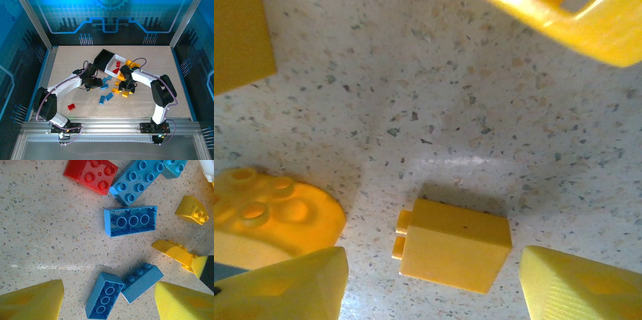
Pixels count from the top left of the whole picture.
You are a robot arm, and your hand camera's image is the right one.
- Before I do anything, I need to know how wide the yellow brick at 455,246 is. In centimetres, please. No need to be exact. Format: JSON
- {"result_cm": 3}
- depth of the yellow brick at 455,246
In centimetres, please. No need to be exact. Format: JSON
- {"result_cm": 10}
